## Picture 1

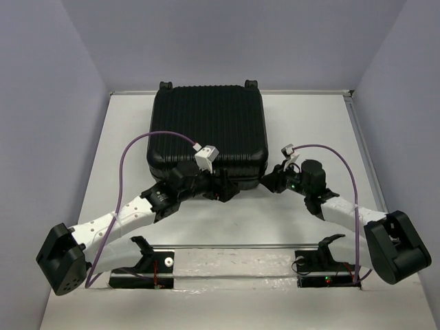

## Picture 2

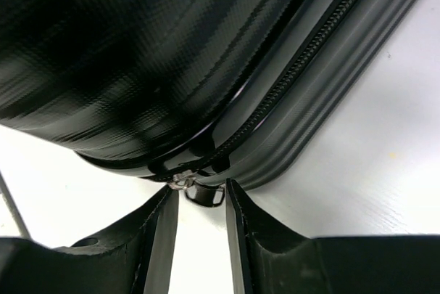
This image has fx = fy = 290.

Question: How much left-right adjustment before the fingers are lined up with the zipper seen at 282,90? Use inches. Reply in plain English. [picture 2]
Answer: I'd say 1.5 inches right.

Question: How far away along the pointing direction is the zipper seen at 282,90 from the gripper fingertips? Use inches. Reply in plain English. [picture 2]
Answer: 0.9 inches.

